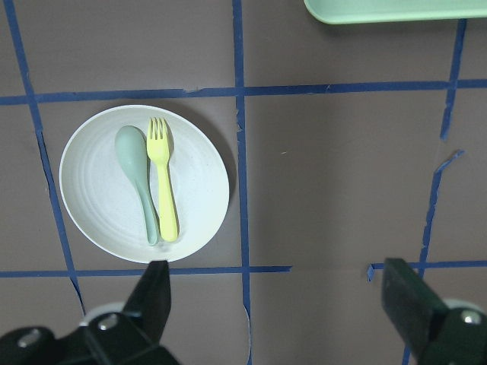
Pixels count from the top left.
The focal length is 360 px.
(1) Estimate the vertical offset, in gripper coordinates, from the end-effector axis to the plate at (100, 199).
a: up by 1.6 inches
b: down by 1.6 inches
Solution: b
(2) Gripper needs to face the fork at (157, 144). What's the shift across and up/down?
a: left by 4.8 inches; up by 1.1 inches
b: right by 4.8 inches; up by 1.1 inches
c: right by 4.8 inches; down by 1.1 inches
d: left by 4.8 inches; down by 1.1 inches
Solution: a
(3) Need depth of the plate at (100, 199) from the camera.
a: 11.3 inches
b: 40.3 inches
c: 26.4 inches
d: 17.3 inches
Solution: d
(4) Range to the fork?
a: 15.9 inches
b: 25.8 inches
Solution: a
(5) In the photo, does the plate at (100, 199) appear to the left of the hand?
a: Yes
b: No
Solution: a
